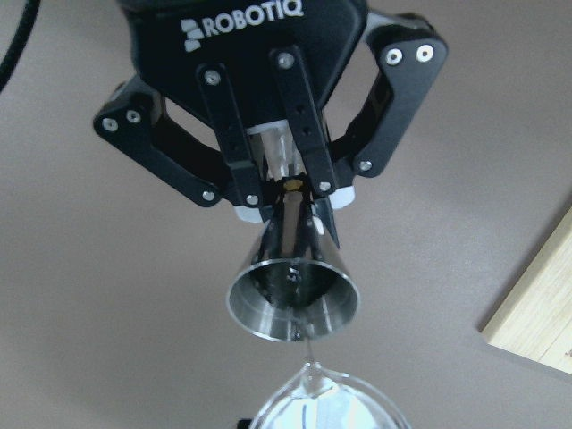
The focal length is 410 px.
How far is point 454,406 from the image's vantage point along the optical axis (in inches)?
18.62

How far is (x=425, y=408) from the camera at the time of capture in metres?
0.47

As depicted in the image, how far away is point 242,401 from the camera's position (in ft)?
1.50

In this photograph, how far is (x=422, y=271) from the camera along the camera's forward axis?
0.41m

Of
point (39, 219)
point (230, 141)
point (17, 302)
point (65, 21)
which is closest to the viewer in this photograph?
point (230, 141)

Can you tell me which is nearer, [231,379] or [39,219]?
[39,219]

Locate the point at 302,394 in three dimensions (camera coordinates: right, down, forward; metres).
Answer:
(0.007, 0.085, 0.193)

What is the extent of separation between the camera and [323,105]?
15.7 centimetres

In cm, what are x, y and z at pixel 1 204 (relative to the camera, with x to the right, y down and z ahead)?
(-25.2, -0.8, 36.4)

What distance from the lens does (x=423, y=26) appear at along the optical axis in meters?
0.14

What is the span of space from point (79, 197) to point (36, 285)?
105 millimetres

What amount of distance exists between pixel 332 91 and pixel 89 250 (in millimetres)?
314

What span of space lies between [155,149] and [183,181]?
0.062ft

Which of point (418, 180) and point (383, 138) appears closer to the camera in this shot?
point (383, 138)

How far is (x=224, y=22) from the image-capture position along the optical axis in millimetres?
128

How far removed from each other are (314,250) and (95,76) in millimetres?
266

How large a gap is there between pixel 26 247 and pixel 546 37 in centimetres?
48.2

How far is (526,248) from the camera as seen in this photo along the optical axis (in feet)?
1.31

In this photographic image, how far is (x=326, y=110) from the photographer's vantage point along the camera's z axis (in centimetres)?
34.4

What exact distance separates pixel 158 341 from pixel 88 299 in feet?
0.27

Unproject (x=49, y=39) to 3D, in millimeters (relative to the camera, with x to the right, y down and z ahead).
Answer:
(-182, -133, 316)

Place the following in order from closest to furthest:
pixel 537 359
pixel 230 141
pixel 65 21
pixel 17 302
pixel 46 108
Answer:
pixel 230 141 → pixel 65 21 → pixel 46 108 → pixel 17 302 → pixel 537 359

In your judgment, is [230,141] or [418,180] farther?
[418,180]
